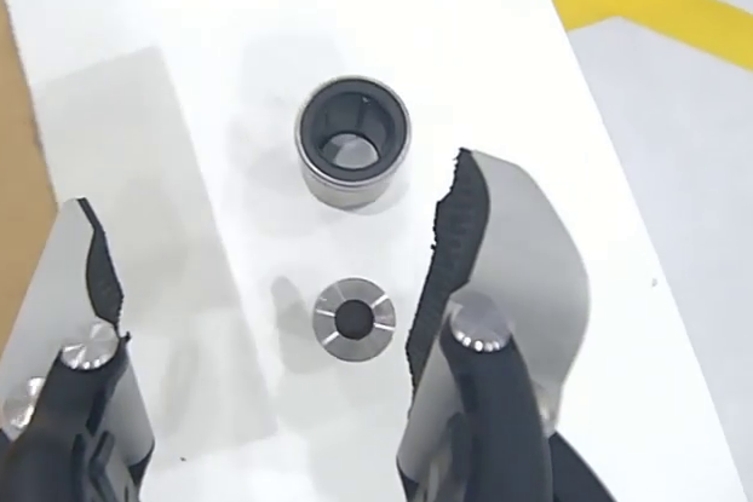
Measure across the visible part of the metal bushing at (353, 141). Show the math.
Physical span ≈ 5.0 cm
Opposite edges: (298, 150), (409, 133)
Apparent span = √((409 − 298)² + (150 − 133)²) = 112 px
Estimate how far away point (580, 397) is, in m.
0.294
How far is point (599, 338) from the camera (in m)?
0.298
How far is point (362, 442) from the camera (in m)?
0.301
